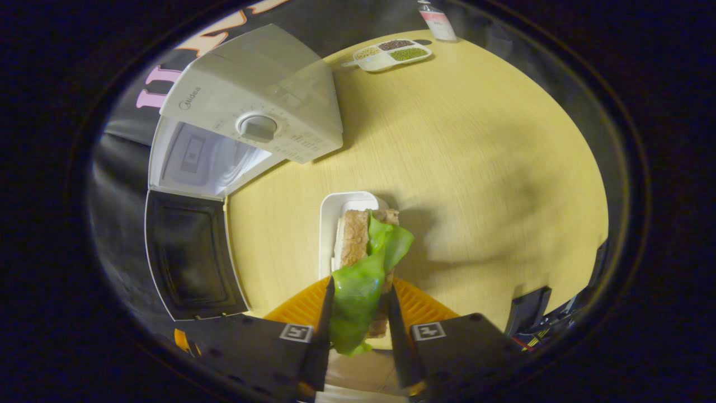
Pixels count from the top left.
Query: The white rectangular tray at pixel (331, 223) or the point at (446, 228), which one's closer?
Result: It's the point at (446, 228).
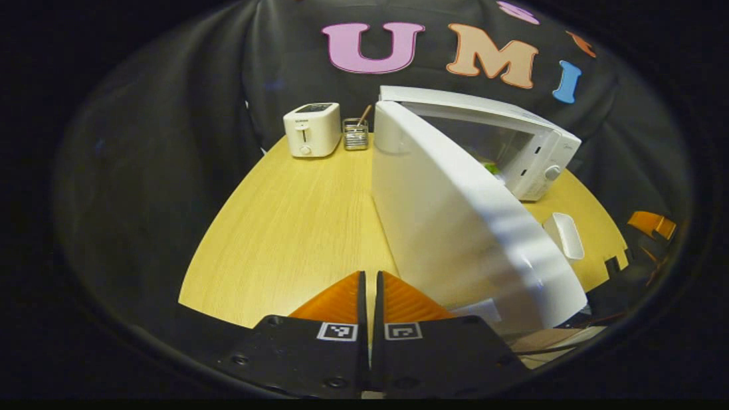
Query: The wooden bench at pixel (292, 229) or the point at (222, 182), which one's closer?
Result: It's the wooden bench at pixel (292, 229).
